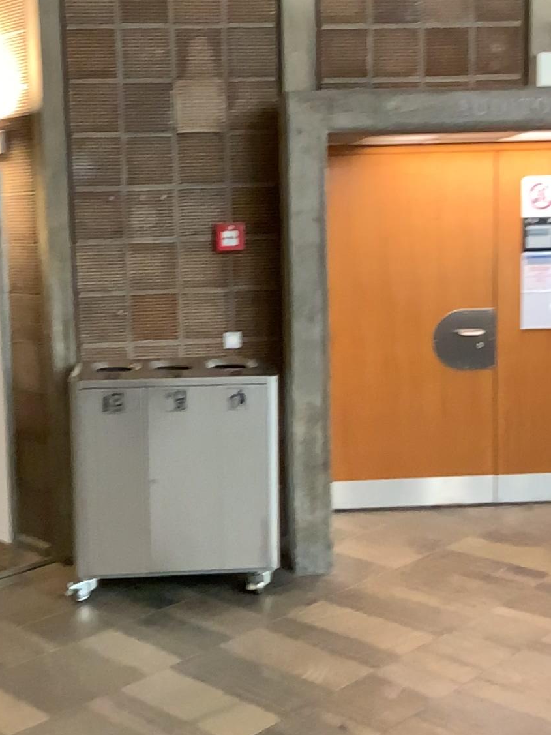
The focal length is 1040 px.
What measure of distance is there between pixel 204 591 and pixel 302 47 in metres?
2.54

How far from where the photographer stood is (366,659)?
157 inches

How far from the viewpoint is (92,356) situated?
4.93 metres

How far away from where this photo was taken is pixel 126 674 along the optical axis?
386 centimetres

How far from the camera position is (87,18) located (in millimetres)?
4826

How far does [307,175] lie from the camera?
15.4 feet

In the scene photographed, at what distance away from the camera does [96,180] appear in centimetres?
492

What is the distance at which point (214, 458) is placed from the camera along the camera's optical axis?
4596 mm

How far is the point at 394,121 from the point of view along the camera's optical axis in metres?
4.83

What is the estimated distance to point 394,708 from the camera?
3.58m

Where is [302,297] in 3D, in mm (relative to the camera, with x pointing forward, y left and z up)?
(4774, -122, 323)

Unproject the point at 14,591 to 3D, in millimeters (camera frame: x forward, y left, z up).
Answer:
(4689, 1180, -1005)

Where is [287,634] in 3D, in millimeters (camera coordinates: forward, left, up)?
(4205, -47, -1067)
